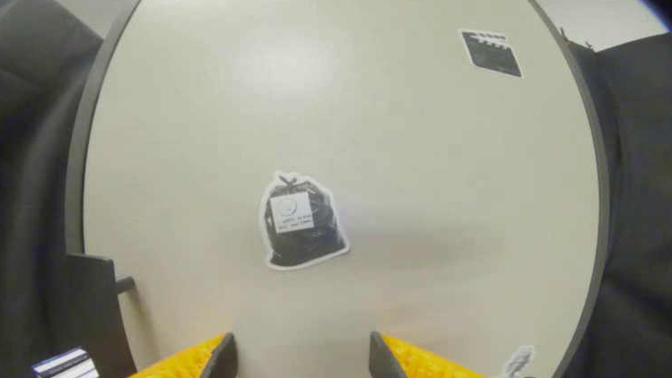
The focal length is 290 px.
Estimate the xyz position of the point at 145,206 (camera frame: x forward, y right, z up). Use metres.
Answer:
(0.143, -0.108, -0.009)

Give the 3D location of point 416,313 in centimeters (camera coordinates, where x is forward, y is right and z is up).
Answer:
(13.7, 4.4, -7.3)

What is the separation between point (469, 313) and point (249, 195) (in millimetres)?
140

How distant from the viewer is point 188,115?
0.502ft

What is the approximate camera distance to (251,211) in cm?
14.4

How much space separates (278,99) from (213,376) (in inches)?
6.43

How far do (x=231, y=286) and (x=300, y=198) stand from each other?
0.06 metres

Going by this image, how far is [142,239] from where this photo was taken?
139 mm

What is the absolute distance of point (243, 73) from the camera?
15.8cm

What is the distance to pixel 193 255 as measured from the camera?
0.14 meters

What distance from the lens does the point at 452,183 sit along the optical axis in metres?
0.15

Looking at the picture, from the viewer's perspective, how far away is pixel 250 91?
0.16 metres

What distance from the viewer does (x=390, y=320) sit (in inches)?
5.37

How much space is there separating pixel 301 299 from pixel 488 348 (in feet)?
0.39

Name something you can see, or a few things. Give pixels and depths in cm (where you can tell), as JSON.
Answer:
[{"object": "small black-and-white striped card", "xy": [65, 371]}, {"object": "short dark peg-like handle", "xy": [126, 284]}, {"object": "small white tag", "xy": [301, 219], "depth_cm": 14.4}, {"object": "dark upright block", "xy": [93, 317]}]
